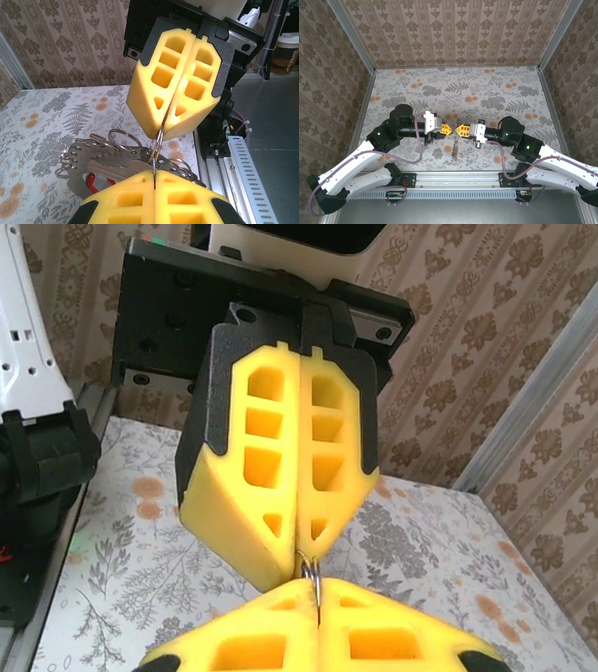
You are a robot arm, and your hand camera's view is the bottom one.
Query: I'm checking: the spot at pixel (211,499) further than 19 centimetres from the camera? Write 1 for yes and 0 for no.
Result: 0
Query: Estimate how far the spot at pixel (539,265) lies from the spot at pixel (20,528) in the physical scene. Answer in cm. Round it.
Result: Roughly 81 centimetres.
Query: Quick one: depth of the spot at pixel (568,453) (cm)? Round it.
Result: Depth: 78 centimetres.
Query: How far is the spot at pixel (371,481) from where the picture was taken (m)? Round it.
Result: Depth: 0.13 metres.
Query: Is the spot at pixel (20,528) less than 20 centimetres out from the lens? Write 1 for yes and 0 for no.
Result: 0
